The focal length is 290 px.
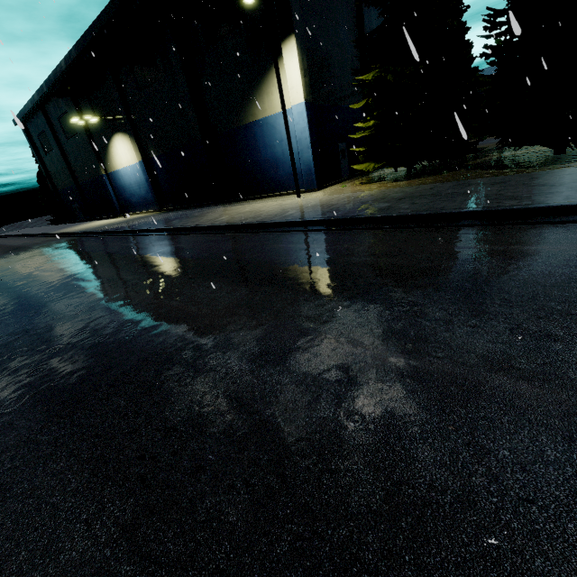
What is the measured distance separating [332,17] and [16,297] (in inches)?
961

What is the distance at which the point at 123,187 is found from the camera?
3494 cm

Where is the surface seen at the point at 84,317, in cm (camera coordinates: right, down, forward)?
(-441, 63, 623)

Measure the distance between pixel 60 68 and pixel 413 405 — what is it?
4417 centimetres

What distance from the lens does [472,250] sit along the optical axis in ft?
18.0

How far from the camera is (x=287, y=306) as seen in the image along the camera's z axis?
4863 mm

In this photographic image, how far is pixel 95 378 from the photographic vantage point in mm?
3982

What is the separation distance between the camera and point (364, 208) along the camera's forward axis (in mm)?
9891

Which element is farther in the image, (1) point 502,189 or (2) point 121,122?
(2) point 121,122

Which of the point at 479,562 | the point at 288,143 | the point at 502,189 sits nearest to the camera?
the point at 479,562

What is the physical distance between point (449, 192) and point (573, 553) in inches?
396

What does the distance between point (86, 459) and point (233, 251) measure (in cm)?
697

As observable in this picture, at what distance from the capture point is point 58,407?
3537 mm

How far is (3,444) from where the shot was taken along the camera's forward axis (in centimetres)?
314

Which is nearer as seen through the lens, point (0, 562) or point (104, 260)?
point (0, 562)

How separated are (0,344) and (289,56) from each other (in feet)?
62.6

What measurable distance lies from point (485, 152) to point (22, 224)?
303 ft

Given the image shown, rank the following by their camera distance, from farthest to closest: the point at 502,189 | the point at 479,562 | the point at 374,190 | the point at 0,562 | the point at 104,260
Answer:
the point at 374,190
the point at 104,260
the point at 502,189
the point at 0,562
the point at 479,562

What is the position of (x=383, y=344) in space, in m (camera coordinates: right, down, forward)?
(1.13, 0.67, 3.43)

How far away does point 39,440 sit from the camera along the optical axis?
3088mm

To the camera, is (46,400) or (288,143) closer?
(46,400)

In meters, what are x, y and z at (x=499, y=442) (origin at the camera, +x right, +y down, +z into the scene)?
(1.56, 1.14, 2.14)

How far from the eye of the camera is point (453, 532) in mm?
1713
